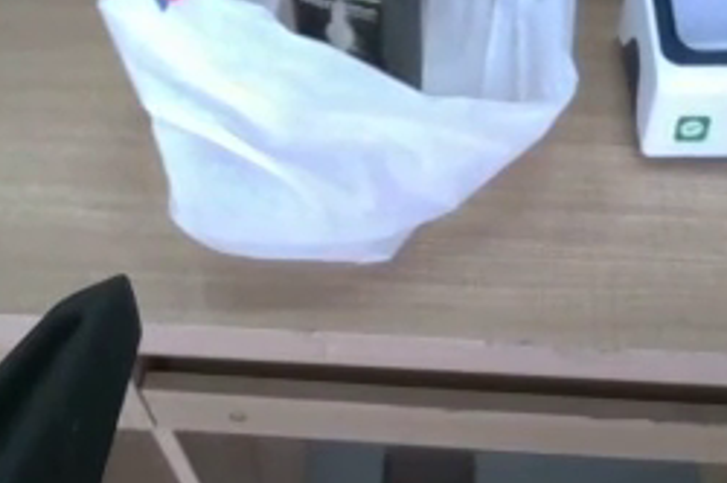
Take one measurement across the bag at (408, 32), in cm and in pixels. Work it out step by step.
Real span ≈ 23.7 cm
Endpoints: (111, 32), (571, 32)
Span in pixels = 571 − 111 = 460 px
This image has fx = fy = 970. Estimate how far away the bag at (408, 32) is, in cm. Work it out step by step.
Depth = focal length × real span ÷ span in pixels = 970 × 23.7 ÷ 460 = 50.0 cm
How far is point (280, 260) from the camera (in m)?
0.506
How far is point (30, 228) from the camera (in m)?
0.519
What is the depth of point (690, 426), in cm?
53.6
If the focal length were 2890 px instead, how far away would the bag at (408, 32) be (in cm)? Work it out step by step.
Depth = focal length × real span ÷ span in pixels = 2890 × 23.7 ÷ 460 = 148.9 cm
